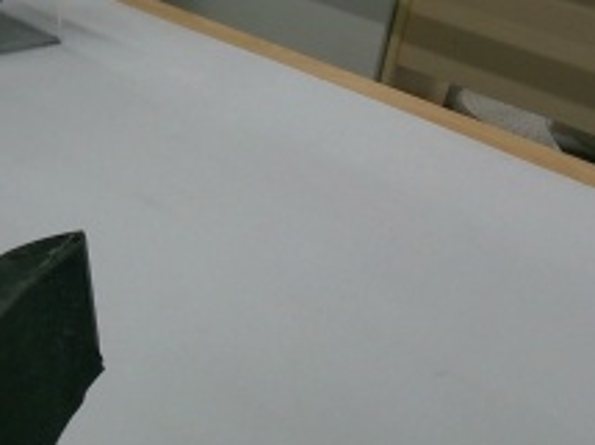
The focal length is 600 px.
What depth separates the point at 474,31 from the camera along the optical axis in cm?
138.7

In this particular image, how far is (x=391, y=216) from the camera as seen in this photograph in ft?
0.99

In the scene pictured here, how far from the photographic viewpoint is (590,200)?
356 millimetres

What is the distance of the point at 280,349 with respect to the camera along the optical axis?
215 mm

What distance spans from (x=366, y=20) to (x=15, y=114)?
127.9cm

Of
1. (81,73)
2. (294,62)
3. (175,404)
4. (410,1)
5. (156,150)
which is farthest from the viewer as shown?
(410,1)

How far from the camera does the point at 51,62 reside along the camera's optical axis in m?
0.40

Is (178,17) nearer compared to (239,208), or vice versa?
(239,208)

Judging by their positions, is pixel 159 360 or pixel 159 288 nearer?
pixel 159 360

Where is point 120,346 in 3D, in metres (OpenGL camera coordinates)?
(-0.059, -0.042, -0.205)

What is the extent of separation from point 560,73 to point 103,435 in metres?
1.37

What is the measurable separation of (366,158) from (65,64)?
0.690 ft

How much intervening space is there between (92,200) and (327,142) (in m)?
0.15

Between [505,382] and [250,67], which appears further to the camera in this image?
[250,67]

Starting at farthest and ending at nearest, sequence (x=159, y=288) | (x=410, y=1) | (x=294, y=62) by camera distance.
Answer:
(x=410, y=1), (x=294, y=62), (x=159, y=288)

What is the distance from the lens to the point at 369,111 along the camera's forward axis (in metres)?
0.42

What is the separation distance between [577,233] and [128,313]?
0.23 meters

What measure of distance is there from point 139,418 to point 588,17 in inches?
52.73

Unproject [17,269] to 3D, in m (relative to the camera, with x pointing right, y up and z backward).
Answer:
(-0.037, -0.006, -0.081)

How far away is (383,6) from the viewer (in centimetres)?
144.8

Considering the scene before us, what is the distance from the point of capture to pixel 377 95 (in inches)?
20.00

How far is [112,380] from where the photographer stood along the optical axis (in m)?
0.19

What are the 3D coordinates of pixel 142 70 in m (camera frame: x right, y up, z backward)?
(-0.106, 0.105, -0.415)
